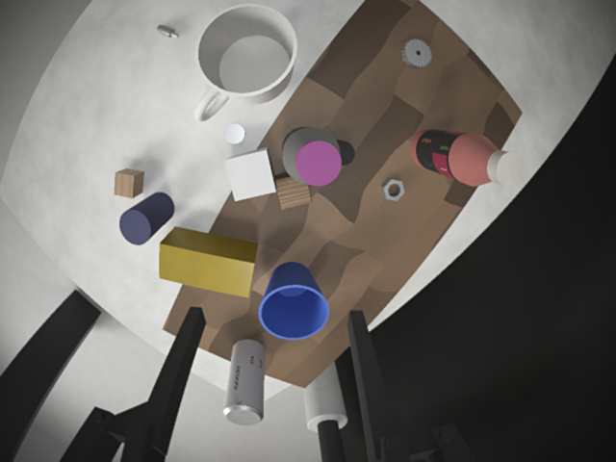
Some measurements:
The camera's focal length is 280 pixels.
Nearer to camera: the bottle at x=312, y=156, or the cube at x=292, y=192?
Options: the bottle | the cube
the bottle
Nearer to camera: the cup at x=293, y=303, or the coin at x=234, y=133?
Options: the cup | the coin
the coin
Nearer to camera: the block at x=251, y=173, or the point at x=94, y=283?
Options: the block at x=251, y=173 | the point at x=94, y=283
the block at x=251, y=173
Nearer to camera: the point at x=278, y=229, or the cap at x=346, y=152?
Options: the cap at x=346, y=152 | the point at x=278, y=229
the cap at x=346, y=152
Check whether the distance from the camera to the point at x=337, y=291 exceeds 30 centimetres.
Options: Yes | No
Yes
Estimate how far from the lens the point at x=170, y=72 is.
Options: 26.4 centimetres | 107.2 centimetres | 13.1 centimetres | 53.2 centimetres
26.4 centimetres
